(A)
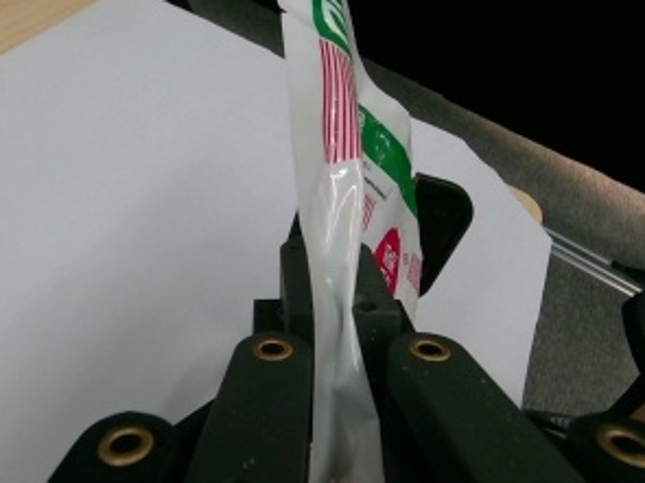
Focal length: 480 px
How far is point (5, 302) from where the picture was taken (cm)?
28.4 cm
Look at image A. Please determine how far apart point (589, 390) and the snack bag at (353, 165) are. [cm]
118.0 cm
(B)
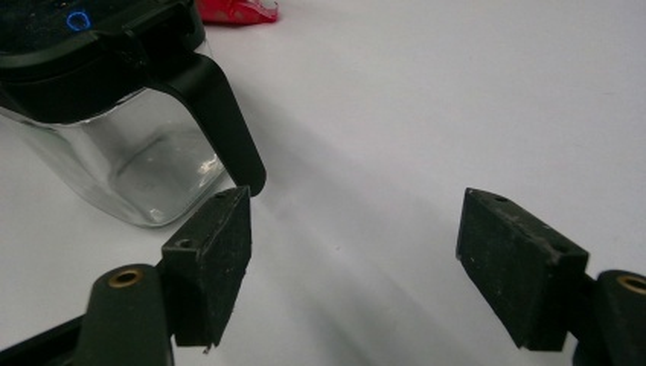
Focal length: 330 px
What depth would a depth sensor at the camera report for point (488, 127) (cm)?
18.3 cm
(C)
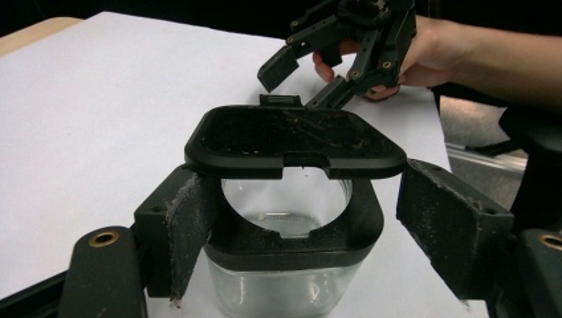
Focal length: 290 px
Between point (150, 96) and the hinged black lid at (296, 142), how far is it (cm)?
26.5 cm
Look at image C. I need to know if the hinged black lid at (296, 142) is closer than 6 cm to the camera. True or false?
False
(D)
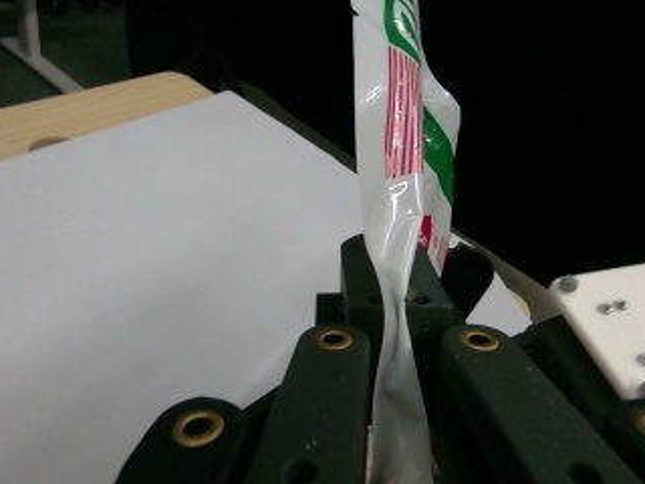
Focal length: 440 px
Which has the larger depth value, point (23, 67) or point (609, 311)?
Point (23, 67)
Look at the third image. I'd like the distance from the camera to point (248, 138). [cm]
9.1 cm
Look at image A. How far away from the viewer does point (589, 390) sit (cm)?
107.2 cm
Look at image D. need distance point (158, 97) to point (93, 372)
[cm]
40.2 cm
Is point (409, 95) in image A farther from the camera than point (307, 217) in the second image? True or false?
True
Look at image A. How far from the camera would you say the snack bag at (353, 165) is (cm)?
9.3 cm
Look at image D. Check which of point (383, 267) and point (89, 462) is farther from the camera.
Point (89, 462)
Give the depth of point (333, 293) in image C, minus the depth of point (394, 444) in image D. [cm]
6.6 cm
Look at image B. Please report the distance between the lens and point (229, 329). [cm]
12.5 cm
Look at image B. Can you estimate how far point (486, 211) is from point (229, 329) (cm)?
10.0 cm
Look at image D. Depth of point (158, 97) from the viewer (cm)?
58.5 cm
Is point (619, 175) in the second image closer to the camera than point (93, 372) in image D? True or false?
True
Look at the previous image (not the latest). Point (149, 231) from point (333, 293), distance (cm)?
10.9 cm
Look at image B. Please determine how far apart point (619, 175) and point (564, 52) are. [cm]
11.5 cm
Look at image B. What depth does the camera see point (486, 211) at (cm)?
8.2 cm
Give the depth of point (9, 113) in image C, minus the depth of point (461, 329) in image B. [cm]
15.4 cm
